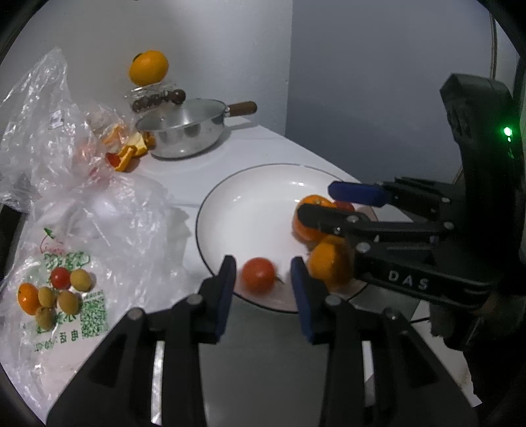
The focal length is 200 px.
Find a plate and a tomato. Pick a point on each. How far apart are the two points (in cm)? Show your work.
Plate: pixel (245, 215), depth ~ 21.5 cm
Tomato: pixel (258, 272), depth ~ 14.0 cm
Gap across the image ~ 4.2 cm
Depth gap = 21.5 - 14.0 = 7.5 cm
Distance = sqrt(gap across the image**2 + depth gap**2) = sqrt(4.2**2 + 7.5**2) = 8.6 cm
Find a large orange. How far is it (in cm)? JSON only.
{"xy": [148, 68], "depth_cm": 30.1}
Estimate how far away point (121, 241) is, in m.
0.144
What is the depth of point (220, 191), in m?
0.211
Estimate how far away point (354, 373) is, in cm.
3.8
